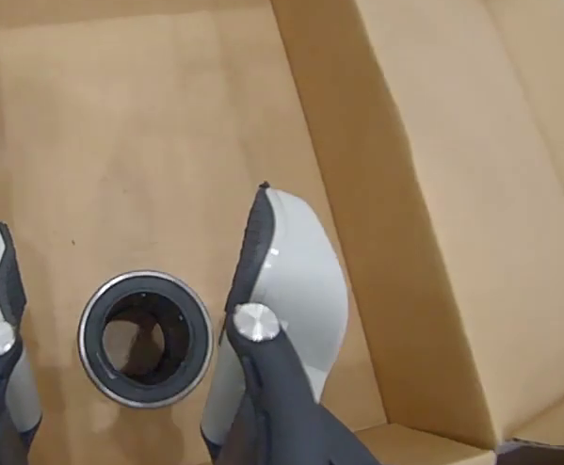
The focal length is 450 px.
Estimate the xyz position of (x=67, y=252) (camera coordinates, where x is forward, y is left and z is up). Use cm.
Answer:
(22.4, 11.4, -1.2)

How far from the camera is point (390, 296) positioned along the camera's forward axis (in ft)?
0.83

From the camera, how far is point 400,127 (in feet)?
0.77

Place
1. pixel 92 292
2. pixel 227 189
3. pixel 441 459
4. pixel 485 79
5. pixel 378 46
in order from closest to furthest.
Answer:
1. pixel 441 459
2. pixel 92 292
3. pixel 378 46
4. pixel 227 189
5. pixel 485 79

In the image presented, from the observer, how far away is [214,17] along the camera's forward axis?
11.51 inches

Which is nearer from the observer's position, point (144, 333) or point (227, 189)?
point (144, 333)

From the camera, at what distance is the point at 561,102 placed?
389mm

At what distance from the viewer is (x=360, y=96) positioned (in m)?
0.25

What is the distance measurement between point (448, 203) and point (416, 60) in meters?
0.08

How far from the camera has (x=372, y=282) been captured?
26.4 cm

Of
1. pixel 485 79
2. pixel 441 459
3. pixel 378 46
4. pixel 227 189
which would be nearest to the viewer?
pixel 441 459

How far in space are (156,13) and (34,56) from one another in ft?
0.28

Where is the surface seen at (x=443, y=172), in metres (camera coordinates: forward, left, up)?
(0.244, -0.075, 0.029)

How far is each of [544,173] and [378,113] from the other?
0.17 m

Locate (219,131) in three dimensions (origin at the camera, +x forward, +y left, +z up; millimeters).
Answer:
(274, 38, 61)

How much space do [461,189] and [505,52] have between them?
0.20m

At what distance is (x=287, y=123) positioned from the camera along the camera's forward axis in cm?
29.1

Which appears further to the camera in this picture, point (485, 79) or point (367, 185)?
point (485, 79)

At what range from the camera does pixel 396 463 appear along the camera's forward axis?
0.672ft

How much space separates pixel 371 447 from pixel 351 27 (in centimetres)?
21.1

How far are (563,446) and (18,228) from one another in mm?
264

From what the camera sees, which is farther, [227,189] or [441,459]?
[227,189]

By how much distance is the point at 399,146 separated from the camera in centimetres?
23.6
